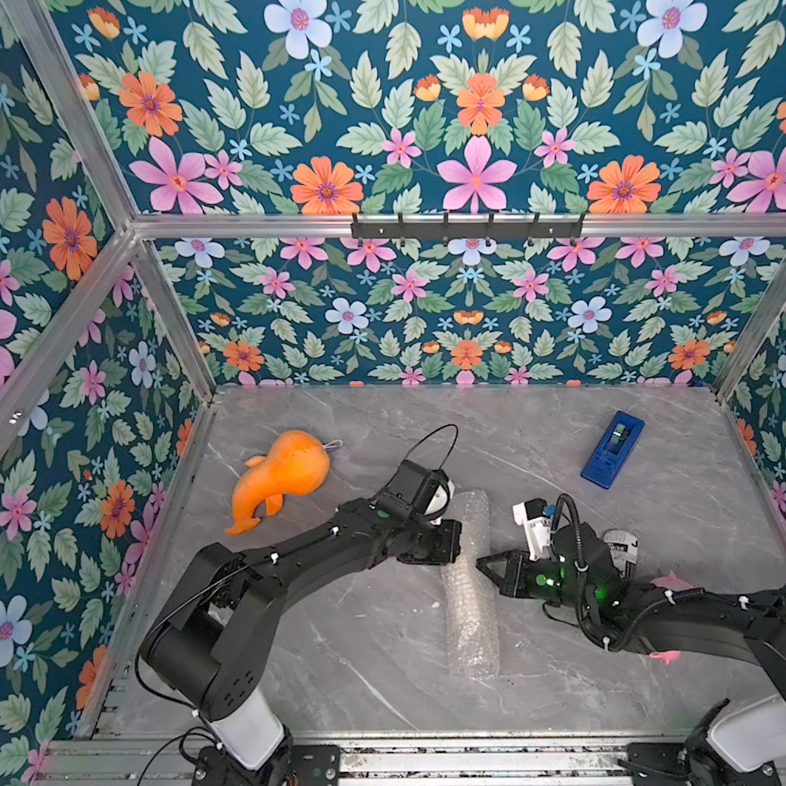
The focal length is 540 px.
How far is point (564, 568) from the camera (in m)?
0.70
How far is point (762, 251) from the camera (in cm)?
100.9
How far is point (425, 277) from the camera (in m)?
1.05
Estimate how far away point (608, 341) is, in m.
1.17
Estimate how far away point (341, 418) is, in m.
1.17
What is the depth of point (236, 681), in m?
0.47
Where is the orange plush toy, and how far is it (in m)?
(296, 463), 0.999 m
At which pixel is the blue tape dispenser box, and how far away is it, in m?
(602, 468), 1.025 m
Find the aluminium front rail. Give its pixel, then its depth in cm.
(594, 776), 76.5 cm
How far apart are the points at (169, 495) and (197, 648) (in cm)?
72.7
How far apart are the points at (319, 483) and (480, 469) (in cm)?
32.1
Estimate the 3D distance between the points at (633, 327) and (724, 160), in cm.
34.8
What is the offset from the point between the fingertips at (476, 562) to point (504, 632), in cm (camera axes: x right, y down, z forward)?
4.7, 11.9, 2.2
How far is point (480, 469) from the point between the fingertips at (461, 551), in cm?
24.4
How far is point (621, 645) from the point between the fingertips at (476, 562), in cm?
26.1
